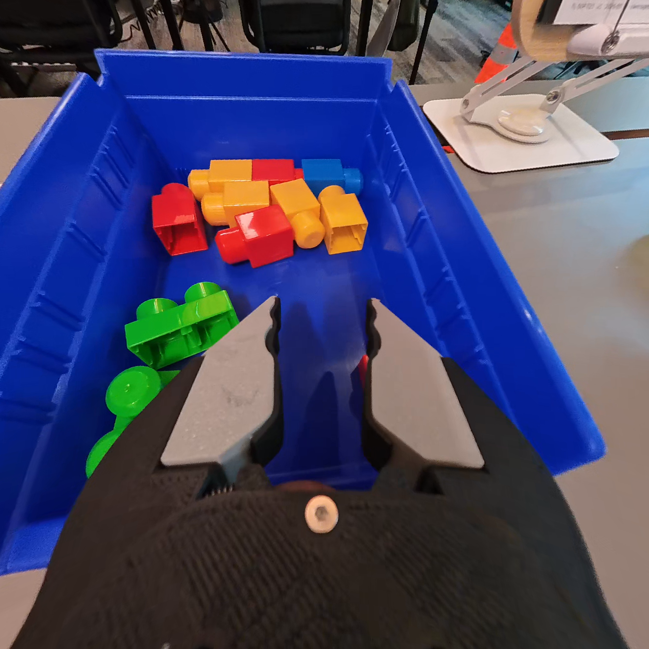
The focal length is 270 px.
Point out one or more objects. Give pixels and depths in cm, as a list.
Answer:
- blue bin (245, 77): 20.8 cm

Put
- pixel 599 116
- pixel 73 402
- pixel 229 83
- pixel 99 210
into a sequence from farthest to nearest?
pixel 599 116 > pixel 229 83 > pixel 99 210 > pixel 73 402

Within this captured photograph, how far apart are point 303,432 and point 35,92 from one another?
9.281 ft

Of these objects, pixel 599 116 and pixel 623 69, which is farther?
pixel 599 116

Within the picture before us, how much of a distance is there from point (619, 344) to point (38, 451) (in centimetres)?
37.8

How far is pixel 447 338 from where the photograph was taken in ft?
0.491

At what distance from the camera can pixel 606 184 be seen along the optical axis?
0.325 m

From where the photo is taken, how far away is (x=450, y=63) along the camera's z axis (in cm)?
236.3

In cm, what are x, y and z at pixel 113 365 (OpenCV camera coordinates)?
(-12.5, 2.4, 16.1)

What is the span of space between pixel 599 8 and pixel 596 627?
1.137 feet

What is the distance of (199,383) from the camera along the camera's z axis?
0.082m

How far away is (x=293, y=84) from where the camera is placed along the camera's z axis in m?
0.214

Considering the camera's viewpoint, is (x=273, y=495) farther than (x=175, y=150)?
No

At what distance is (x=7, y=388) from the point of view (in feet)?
0.356

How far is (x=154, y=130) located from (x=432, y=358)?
0.284m

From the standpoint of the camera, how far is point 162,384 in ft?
0.485

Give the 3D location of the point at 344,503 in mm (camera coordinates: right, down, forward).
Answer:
(4, 34, 51)

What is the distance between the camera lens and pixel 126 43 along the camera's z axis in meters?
2.097
